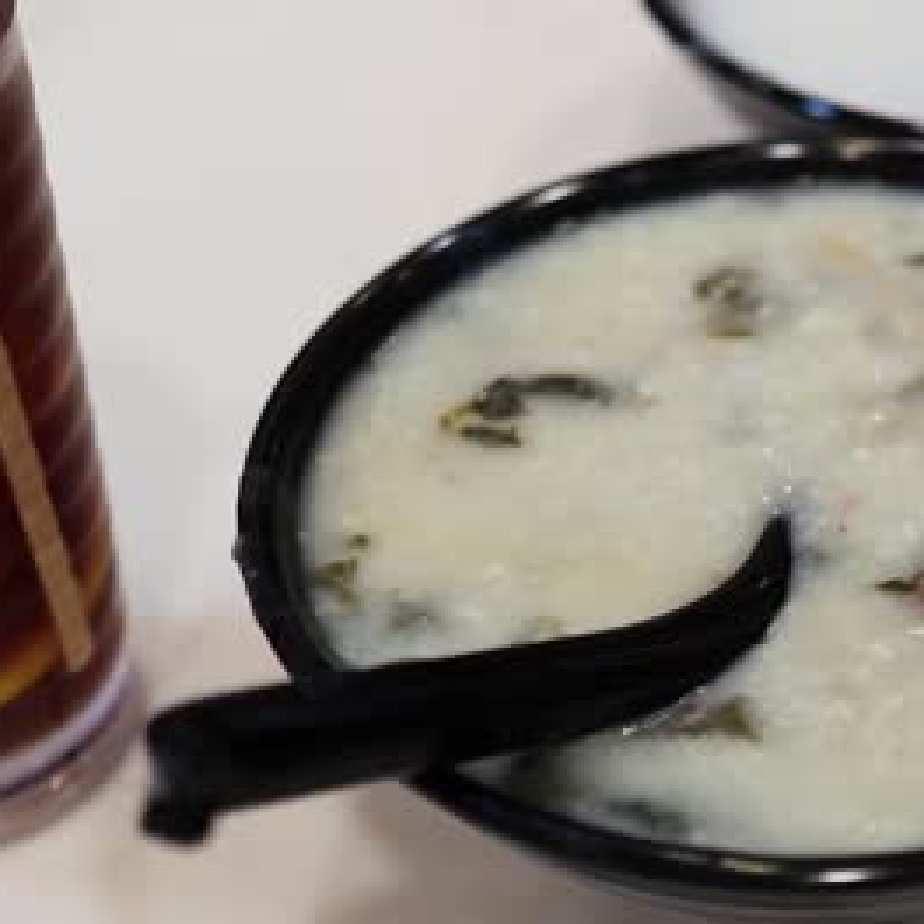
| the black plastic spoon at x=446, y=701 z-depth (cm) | 47.3 |
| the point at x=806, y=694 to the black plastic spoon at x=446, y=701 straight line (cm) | 7.4 |
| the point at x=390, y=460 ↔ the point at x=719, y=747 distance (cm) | 9.6 |
